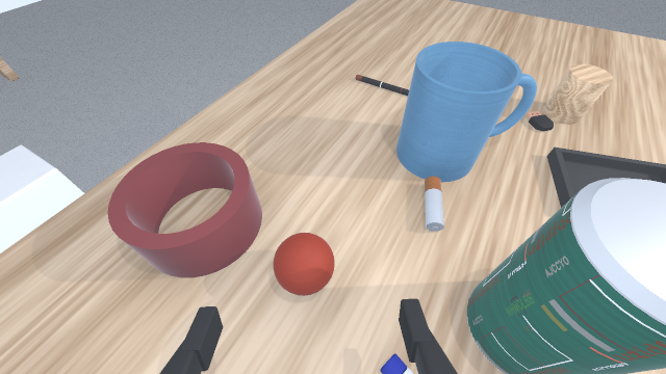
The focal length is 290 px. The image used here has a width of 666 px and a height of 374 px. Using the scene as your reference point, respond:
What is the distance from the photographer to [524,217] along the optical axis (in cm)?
25.0

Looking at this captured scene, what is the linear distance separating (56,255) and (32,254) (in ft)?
0.066

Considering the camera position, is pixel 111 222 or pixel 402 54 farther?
pixel 402 54

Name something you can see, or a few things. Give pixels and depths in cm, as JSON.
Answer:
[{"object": "ball", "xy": [304, 264], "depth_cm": 18.2}, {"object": "cylinder", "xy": [577, 94], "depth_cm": 30.1}, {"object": "mug", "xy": [455, 114], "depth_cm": 21.7}, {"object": "pen", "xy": [382, 84], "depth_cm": 36.9}, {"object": "plug", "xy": [540, 121], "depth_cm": 31.8}, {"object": "can", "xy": [582, 288], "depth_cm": 10.6}]

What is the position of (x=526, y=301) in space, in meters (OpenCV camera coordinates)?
(0.090, 0.054, 0.135)

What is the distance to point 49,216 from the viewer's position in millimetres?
1086

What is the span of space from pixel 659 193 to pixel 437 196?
13.9cm

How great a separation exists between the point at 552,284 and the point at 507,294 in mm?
34

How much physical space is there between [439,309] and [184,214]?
0.221 m

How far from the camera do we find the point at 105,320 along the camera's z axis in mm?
200

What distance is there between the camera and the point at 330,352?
7.36 inches

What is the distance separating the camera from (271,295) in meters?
0.210

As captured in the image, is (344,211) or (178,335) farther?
(344,211)

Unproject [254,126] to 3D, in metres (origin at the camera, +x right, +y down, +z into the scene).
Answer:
(-0.090, -0.069, 0.329)

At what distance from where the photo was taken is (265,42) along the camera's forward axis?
2.467m

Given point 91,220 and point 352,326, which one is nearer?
point 352,326

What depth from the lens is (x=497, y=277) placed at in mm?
163

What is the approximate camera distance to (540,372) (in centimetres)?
15.0
